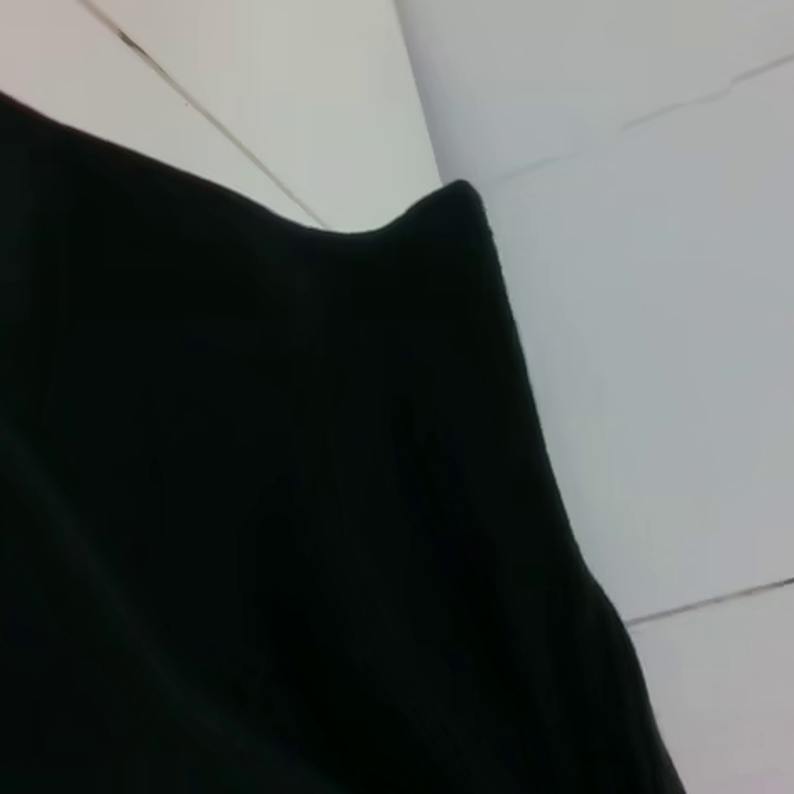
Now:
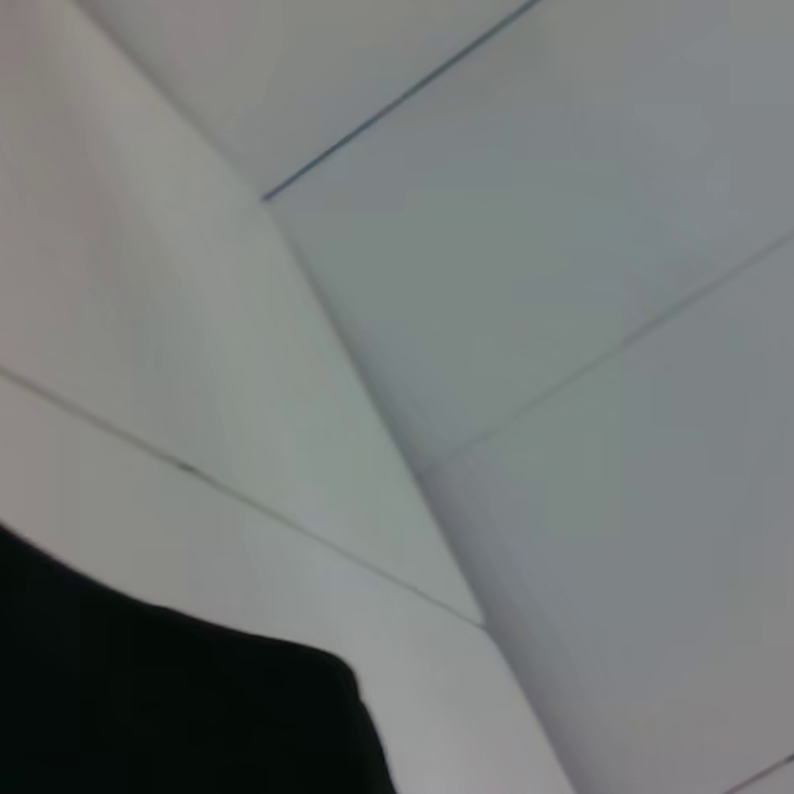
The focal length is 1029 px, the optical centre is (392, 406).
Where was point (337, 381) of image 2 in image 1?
[371, 38]
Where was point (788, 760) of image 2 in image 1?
out of view
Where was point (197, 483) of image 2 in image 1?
[120, 48]
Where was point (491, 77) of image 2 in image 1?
out of view
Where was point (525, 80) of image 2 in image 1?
out of view
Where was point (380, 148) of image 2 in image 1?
out of view
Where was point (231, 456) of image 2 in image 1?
[188, 43]
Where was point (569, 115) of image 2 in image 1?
out of view
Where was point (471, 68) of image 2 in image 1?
out of view
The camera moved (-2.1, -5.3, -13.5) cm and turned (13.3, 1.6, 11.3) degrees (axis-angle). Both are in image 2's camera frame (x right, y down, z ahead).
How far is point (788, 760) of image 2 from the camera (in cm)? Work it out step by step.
Match in image 1: out of view, so can't triangulate
Estimated depth ≈ 76.7 cm
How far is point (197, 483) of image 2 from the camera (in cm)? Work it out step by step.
Match in image 1: (120, 48)
Lens distortion: small
Corrected for the turn = (120, 48) rotated by (-13.3, -1.6, -11.3) degrees = (62, 356)
Parallax in x = 62 - 197 = -135 px
Pixels from centre = 62 - 392 = -330 px
Depth = (focal length · move right - pixels from centre · move ahead) / parallax = (1029 · (-2.1) - (-330) · (-13.5)) / (-135) = (-2160.9 - 4455) / (-135) = -6615.9 / (-135) = 49.0 cm
